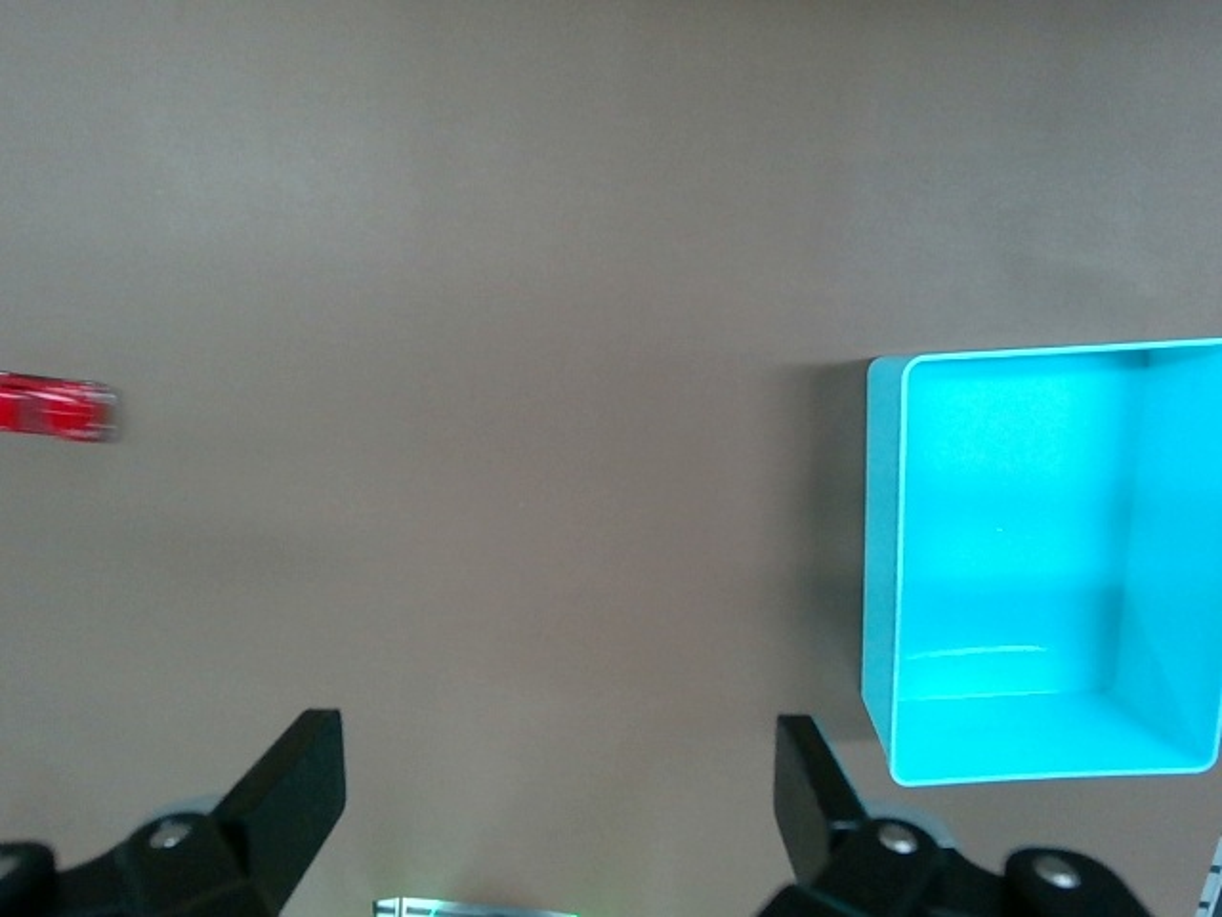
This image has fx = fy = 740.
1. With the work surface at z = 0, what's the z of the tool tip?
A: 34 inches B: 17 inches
B
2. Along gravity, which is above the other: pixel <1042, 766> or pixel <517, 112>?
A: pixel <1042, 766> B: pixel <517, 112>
A
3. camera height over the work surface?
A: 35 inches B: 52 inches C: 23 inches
C
